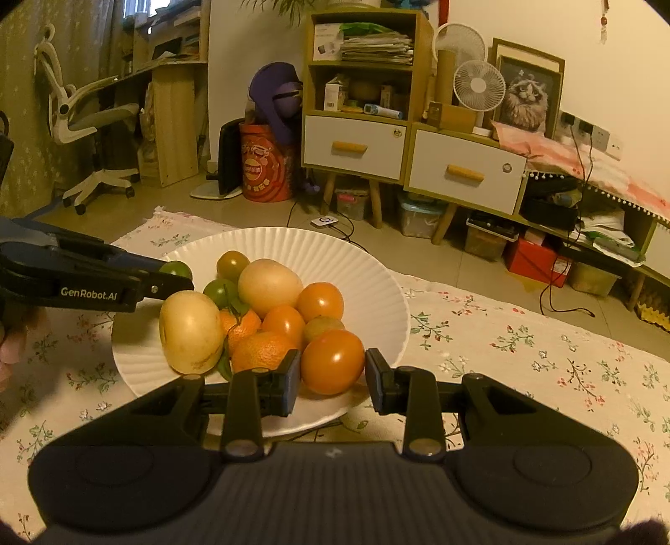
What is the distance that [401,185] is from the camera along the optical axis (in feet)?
3.329

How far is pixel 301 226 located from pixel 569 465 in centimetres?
113.2

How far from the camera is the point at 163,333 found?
6.64 inches

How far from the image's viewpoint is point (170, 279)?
7.61 inches

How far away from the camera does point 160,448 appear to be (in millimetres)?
50

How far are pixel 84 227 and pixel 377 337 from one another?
1590 mm

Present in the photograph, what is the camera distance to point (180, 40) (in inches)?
52.20

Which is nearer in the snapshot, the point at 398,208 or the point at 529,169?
the point at 529,169

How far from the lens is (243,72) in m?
1.266

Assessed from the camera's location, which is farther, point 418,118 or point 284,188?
point 284,188

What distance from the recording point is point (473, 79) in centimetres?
80.2

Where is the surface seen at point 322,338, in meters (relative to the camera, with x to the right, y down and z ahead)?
(-0.005, 0.025, 0.144)

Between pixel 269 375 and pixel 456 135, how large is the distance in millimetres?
962

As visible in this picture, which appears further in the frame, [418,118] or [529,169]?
[418,118]

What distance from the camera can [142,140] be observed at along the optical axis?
1435 mm

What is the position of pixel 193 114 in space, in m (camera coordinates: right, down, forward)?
(-0.821, -1.007, 1.512)

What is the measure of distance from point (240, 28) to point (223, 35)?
0.121 meters

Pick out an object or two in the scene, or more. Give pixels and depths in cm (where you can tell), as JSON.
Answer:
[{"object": "orange tomato", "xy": [333, 361], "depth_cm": 13.5}, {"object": "office chair", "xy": [84, 118]}]
